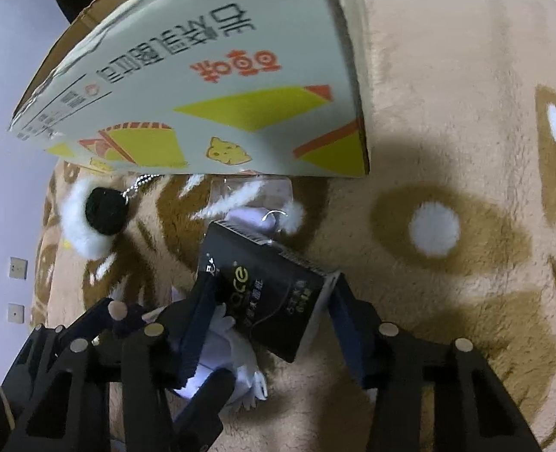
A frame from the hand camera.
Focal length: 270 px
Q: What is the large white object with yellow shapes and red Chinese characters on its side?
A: It is a cardboard box.
Q: Can you tell if the point at (109, 241) is closer to the camera than the point at (383, 257)? Format: JSON
A: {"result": false}
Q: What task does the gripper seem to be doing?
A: It seems to be reaching for or picking up a small black packet.
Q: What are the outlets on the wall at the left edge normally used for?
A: plugging in electrical devices
